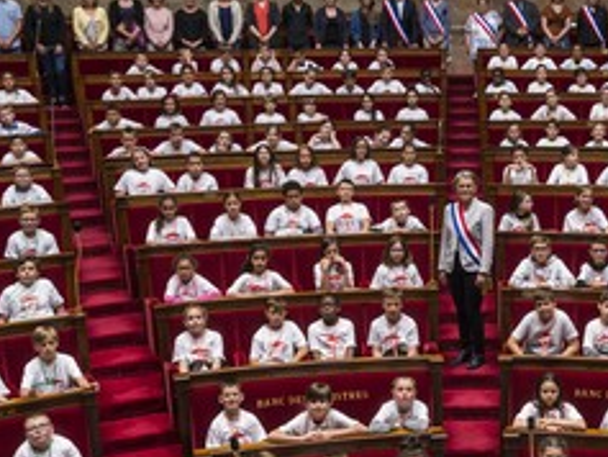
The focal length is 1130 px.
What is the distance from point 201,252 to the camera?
267 inches

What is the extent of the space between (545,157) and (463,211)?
6.36ft

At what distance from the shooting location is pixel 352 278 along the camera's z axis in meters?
6.80

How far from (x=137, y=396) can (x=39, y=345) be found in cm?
82

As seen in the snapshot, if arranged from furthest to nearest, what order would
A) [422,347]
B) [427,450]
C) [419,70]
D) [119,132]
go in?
[419,70] > [119,132] > [422,347] > [427,450]

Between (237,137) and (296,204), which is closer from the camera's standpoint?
(296,204)

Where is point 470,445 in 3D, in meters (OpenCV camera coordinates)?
(0.87, 1.14, 5.87)

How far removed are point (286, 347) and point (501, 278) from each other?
150 centimetres

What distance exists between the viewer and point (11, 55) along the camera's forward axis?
1070cm

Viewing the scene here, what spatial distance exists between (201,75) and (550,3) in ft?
12.7

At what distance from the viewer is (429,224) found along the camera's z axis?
759 centimetres

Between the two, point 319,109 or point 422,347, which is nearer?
point 422,347

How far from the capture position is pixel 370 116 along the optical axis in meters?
9.32

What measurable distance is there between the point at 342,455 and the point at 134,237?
312 centimetres

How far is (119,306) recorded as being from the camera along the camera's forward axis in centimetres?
712

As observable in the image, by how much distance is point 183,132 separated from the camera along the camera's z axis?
858 cm

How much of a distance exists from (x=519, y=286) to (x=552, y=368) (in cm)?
81

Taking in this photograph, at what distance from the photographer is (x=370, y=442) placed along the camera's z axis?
16.2ft

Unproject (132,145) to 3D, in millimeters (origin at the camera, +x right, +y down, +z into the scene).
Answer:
(-1181, -572, 8225)

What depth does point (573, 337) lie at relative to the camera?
5.93 m

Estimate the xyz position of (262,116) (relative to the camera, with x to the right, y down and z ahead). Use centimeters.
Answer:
(-31, -88, 925)

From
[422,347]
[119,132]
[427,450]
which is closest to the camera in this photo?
[427,450]

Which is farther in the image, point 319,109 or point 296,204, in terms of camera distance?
point 319,109
